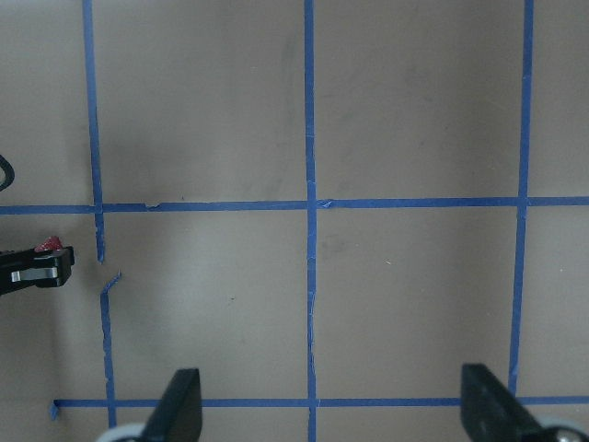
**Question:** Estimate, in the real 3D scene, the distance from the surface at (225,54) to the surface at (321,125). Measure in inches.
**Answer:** 5.1in.

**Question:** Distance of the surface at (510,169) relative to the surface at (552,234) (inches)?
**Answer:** 3.5in.

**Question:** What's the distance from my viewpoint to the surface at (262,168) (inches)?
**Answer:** 18.8in.

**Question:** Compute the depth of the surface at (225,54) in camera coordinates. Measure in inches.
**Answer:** 18.2in.

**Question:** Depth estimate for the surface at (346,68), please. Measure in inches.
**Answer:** 18.2in.

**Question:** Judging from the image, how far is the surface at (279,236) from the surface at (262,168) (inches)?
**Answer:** 3.1in.

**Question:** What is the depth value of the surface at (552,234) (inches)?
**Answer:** 18.8in.

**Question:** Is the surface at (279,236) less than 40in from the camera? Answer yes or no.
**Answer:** Yes.

